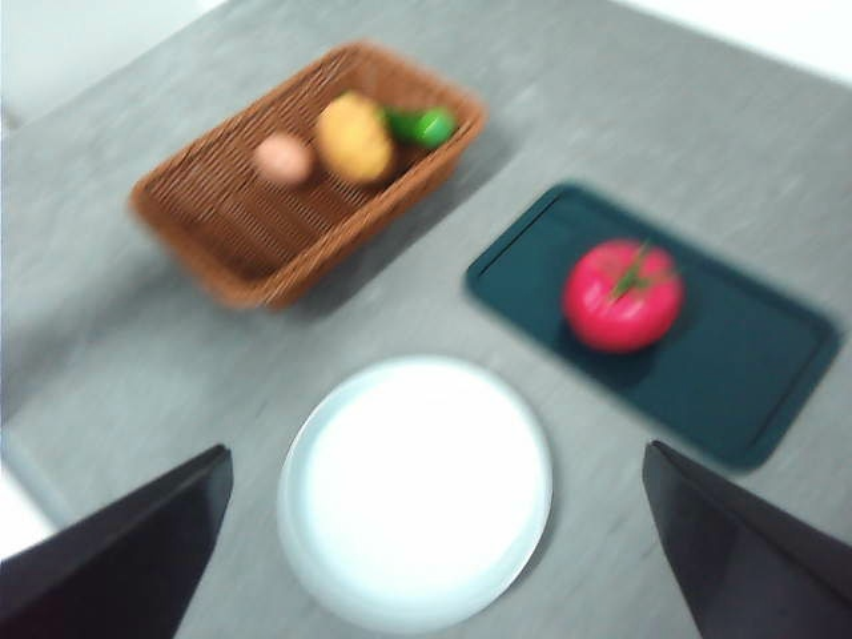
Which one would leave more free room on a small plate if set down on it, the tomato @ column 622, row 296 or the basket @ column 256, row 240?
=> the tomato
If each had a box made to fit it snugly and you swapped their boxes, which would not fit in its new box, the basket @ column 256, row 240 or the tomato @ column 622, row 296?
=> the basket
